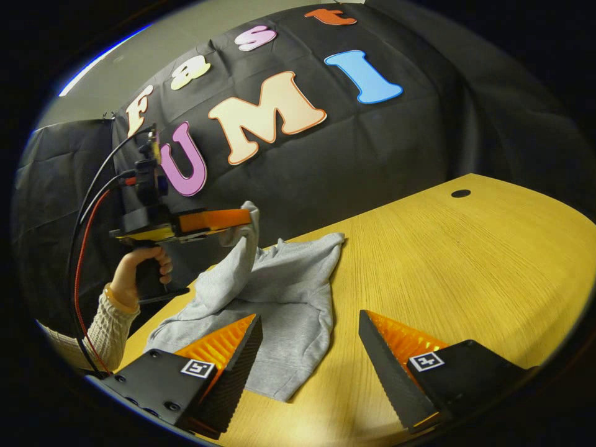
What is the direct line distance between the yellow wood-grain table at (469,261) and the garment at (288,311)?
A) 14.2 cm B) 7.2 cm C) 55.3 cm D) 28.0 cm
D)
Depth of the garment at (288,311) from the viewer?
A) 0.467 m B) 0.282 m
B)
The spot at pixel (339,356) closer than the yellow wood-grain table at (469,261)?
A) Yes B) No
A)
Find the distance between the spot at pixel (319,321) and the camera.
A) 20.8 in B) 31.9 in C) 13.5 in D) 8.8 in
D)
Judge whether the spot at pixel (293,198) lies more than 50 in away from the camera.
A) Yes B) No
B)
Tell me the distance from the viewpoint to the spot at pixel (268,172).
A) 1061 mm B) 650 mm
B)
